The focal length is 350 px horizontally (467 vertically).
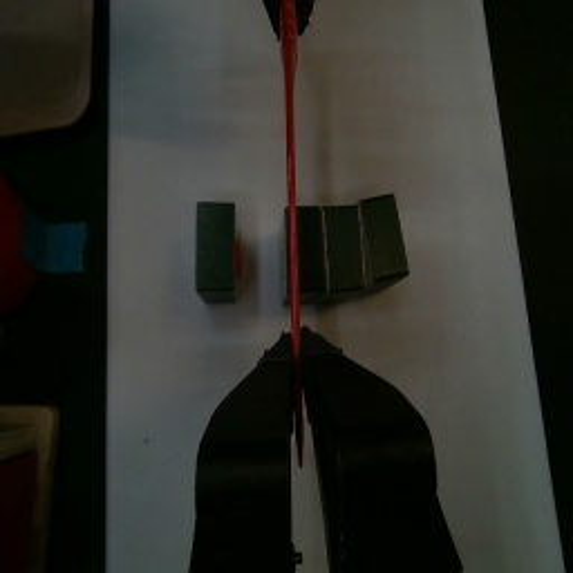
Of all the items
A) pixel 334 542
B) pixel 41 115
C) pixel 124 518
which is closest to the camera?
pixel 334 542

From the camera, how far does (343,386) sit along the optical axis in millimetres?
91

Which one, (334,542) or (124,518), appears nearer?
(334,542)

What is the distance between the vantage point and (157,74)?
240mm

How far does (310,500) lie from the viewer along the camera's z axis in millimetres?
197

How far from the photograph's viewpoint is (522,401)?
0.21 m

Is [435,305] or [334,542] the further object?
[435,305]

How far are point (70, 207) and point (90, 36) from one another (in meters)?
0.10

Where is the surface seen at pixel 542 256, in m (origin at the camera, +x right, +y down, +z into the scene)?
(0.168, -0.015, 0.226)

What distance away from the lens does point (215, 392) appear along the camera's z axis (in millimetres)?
205

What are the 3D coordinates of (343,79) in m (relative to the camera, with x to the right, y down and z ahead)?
(0.039, -0.110, 0.243)

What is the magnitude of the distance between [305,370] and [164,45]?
0.22 meters

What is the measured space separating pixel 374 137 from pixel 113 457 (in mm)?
224

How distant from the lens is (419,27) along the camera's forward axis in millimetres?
252

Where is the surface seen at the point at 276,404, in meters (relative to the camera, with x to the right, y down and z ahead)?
(-0.003, 0.022, 0.086)

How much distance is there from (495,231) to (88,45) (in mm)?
297

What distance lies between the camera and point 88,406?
7.94 inches

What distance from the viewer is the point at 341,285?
0.18 m

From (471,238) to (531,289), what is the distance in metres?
0.04

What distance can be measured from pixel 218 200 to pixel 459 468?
193 mm

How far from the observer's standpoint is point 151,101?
23.6cm

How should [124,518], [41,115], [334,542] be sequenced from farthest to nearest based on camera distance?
[41,115]
[124,518]
[334,542]
